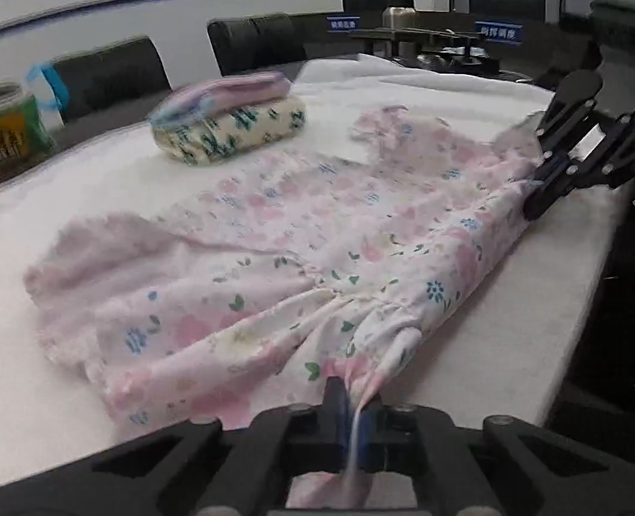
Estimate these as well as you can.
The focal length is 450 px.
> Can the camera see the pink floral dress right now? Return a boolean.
true
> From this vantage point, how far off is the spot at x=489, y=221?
Around 249 millimeters.
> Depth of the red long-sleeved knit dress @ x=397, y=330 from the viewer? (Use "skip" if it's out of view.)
skip
